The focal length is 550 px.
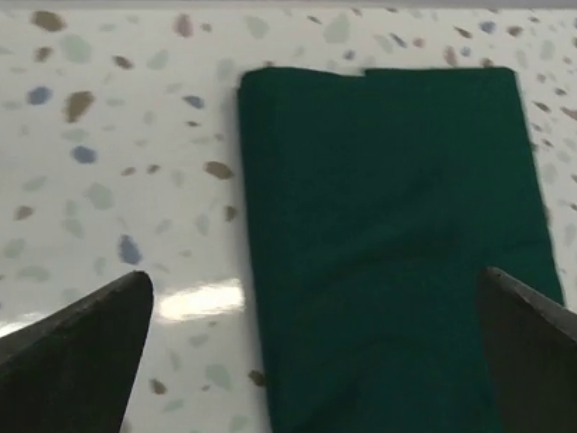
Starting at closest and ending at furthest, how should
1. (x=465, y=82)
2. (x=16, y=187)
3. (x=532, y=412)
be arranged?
(x=532, y=412)
(x=16, y=187)
(x=465, y=82)

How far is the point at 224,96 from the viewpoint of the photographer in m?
0.433

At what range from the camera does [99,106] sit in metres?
0.406

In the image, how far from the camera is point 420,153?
46.1cm

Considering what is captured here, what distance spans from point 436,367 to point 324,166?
177mm

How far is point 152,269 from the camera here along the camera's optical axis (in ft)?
1.284

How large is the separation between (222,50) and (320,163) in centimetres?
12.0

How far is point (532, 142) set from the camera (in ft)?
1.636

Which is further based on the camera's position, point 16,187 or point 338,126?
point 338,126

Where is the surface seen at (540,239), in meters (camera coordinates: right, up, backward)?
(0.225, -0.021, -0.473)

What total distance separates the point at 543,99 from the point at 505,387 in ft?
1.530

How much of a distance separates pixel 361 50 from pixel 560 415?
1.414 ft

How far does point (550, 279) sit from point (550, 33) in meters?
0.258

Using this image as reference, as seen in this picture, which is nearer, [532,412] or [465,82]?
[532,412]

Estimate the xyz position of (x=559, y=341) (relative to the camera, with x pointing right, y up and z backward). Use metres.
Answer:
(0.046, -0.021, -0.091)

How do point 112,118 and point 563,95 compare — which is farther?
point 563,95

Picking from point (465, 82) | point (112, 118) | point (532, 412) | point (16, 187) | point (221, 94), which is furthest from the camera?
point (465, 82)

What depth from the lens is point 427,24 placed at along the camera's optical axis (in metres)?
0.506

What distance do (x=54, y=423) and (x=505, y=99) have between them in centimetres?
48.8

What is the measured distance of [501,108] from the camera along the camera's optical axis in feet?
1.622

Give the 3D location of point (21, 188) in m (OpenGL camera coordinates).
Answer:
(-0.176, 0.019, -0.382)

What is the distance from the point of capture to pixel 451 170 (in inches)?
18.32

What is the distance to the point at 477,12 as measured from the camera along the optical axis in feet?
1.714
